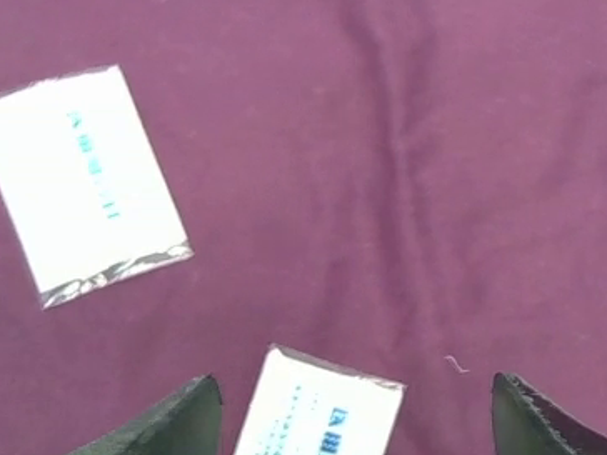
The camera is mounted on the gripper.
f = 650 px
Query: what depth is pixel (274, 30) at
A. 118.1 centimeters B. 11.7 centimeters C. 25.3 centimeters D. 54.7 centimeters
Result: C. 25.3 centimeters
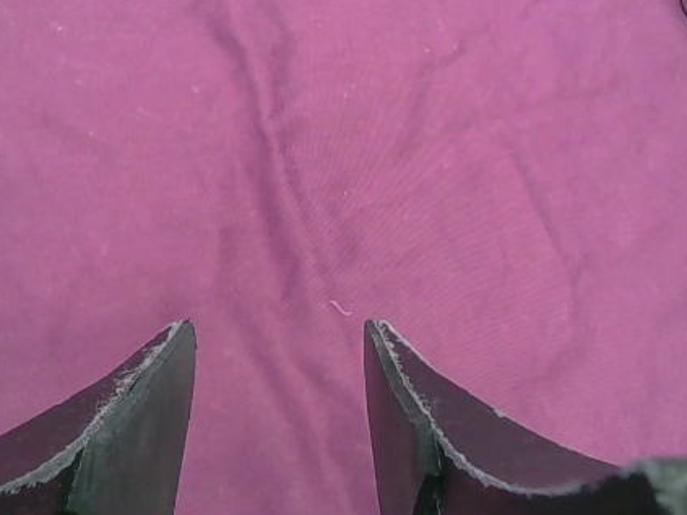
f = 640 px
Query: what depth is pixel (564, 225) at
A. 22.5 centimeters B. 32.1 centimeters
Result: B. 32.1 centimeters
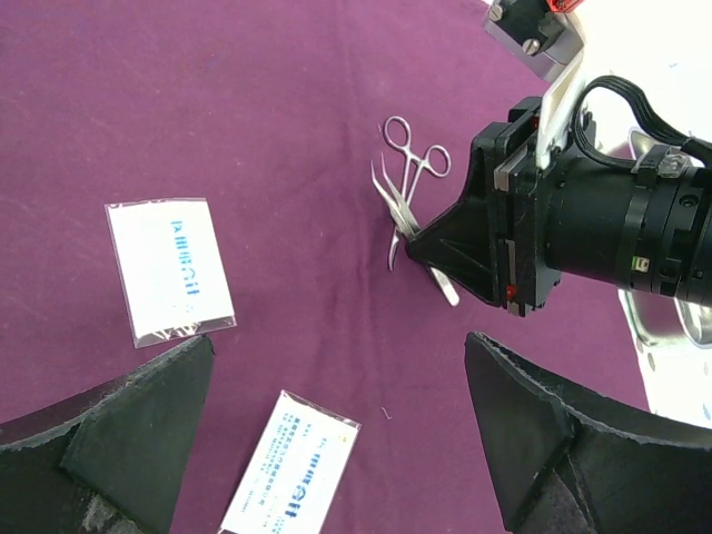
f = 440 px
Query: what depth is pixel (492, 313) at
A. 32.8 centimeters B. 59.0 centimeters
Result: A. 32.8 centimeters
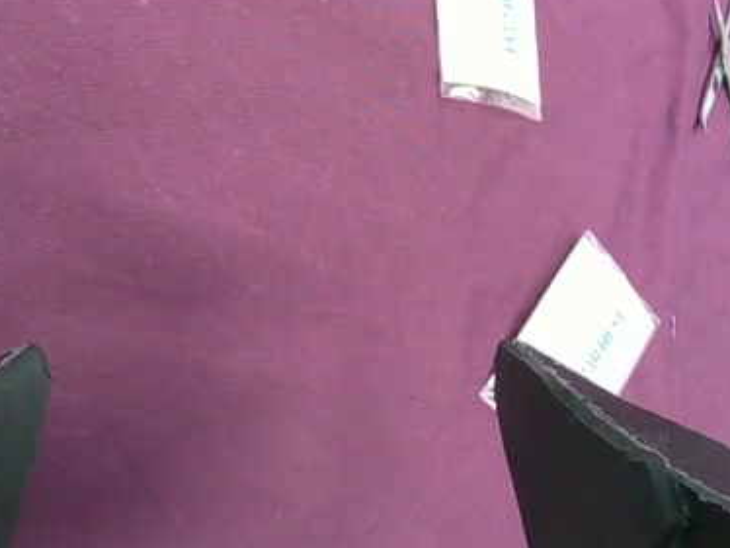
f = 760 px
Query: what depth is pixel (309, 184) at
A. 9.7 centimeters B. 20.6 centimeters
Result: B. 20.6 centimeters
